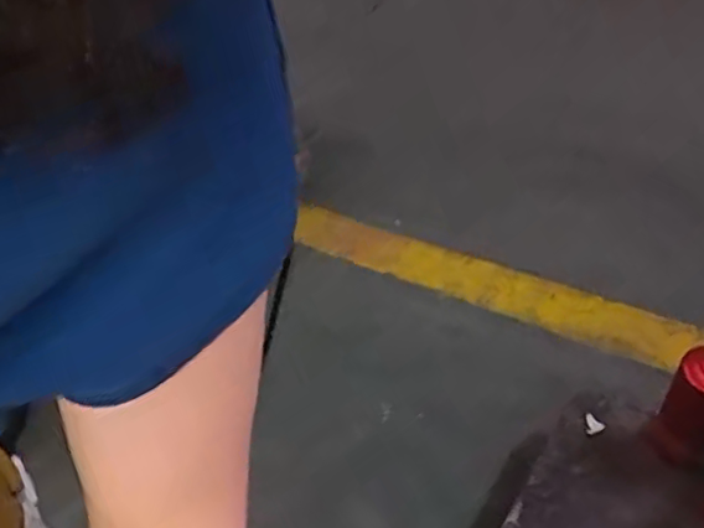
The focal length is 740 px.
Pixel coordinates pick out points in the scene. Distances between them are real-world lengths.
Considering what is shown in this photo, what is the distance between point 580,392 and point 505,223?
1.388 feet

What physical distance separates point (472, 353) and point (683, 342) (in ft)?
1.15

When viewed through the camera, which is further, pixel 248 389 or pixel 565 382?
pixel 565 382

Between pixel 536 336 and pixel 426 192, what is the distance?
1.250 ft

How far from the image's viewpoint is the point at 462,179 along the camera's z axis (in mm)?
1464

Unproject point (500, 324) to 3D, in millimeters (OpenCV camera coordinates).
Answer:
(268, 109, 1340)

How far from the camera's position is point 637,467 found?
3.220 feet

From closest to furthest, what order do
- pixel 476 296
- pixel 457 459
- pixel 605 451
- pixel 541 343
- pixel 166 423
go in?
pixel 166 423, pixel 605 451, pixel 457 459, pixel 541 343, pixel 476 296

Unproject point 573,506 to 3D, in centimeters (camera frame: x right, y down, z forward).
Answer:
(29.1, 31.8, 97.2)

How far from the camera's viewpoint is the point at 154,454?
0.932 ft

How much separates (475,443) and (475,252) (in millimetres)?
448

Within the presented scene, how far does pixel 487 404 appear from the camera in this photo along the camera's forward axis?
3.929ft

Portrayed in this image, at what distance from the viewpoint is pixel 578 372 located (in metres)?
1.20

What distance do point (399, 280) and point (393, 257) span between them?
0.05 metres

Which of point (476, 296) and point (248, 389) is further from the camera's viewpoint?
point (476, 296)

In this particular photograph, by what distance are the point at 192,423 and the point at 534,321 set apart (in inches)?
44.86

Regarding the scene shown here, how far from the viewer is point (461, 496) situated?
1081 millimetres

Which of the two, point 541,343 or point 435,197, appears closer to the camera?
point 541,343

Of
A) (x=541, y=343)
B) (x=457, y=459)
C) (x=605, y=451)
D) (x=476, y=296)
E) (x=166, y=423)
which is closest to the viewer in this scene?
(x=166, y=423)

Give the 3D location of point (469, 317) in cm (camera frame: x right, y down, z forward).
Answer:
(21.5, 9.9, 135.8)

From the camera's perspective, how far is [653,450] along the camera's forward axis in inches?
38.80

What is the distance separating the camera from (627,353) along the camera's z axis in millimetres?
1287

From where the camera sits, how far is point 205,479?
12.16 inches
